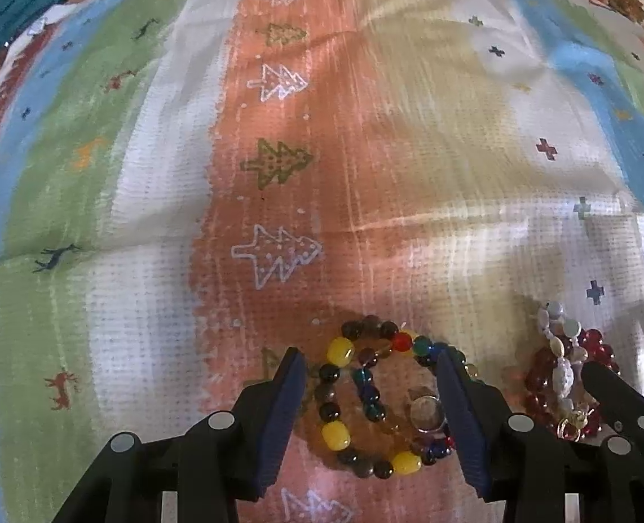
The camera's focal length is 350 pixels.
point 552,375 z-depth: 6.0 inches
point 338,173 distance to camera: 7.7 inches
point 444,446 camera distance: 5.5 inches
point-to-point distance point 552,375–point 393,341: 3.8 inches
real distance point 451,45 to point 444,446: 11.8 inches
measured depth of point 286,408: 3.7 inches
